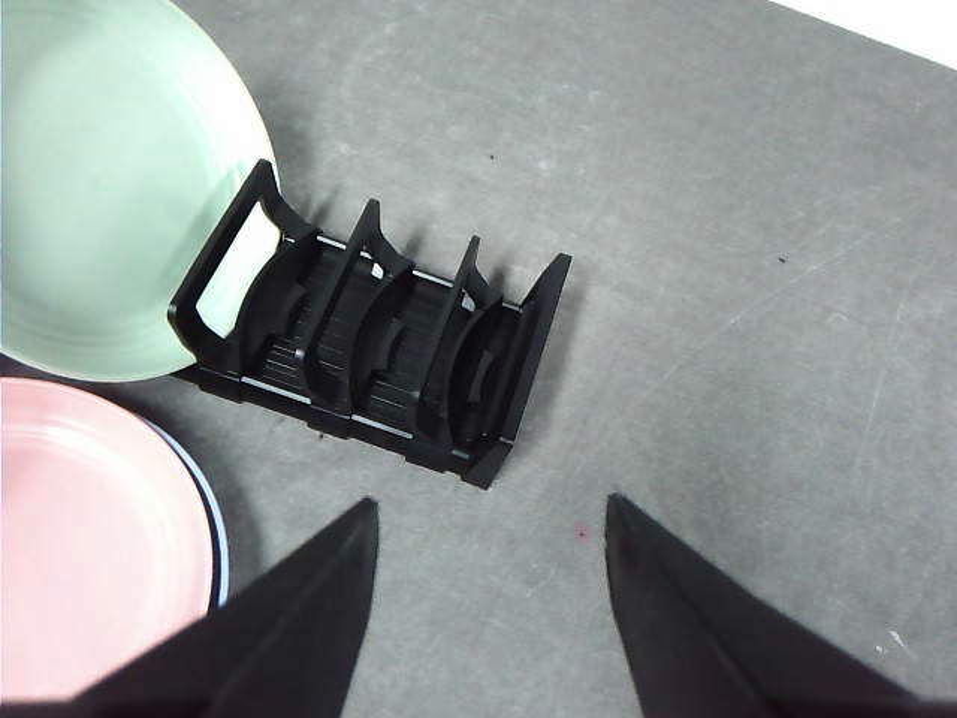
**Question:** Suppose a robot must pull the green plate at (105, 166), not push it, so it ends up further off-centre in the image. Which side of the green plate at (105, 166) should the gripper hold, right or left?
**Answer:** Left

**Question:** If a hand at the photo's centre retreats from the blue plate at (214, 524), does it go left or right?
**Answer:** Right

